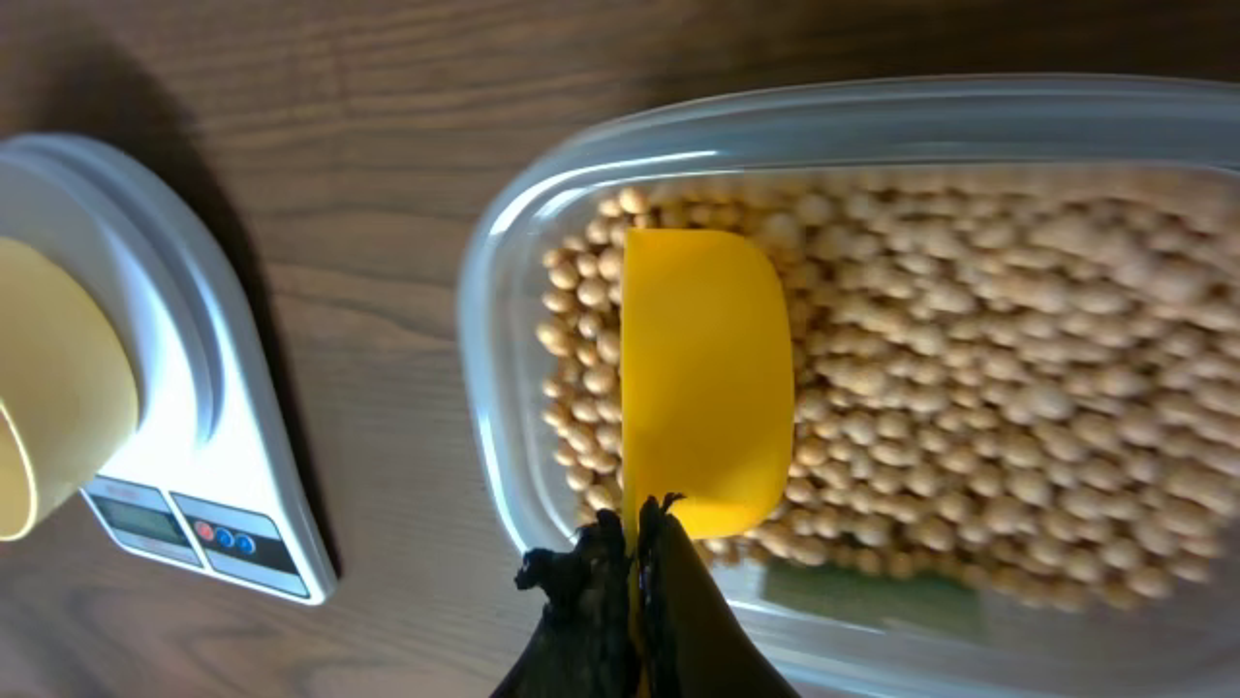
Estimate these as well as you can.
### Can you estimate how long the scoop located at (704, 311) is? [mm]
59 mm

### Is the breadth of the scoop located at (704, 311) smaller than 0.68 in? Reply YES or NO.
NO

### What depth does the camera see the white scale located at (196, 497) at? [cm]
29.3 cm

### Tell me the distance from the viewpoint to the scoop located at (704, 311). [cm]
11.9 cm

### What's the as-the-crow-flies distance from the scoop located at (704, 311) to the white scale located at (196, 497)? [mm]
286 mm

